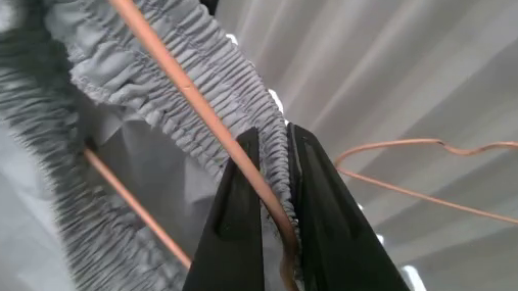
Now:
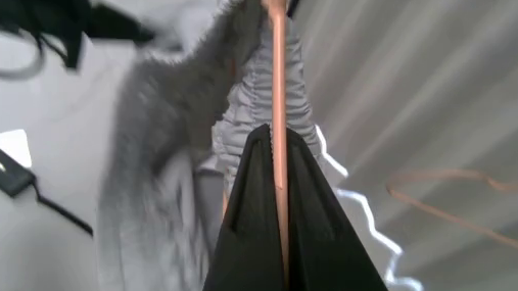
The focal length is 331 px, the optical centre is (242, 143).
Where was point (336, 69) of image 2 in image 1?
[289, 30]
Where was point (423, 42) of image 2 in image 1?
out of view
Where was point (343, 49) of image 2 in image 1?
[295, 7]
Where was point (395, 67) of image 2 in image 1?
[348, 25]
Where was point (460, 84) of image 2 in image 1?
[412, 39]
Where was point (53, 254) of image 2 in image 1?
out of view
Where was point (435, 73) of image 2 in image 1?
[388, 28]
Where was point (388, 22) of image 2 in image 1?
out of view
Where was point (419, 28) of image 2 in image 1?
out of view
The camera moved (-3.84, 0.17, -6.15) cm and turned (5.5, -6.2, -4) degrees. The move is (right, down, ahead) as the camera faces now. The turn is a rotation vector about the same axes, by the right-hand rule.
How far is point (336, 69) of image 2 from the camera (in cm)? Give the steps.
Match in image 1: (289, 30)
Lens distortion: small
With the camera's turn undone = (289, 30) rotated by (-5.5, 6.2, 4) degrees = (331, 67)
Parallax in x = 331 - 336 = -5 px, too small to triangulate
Estimated depth ~ 138.7 cm
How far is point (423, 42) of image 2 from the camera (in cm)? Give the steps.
Match in image 1: out of view, so can't triangulate
Estimated depth ~ 104.5 cm
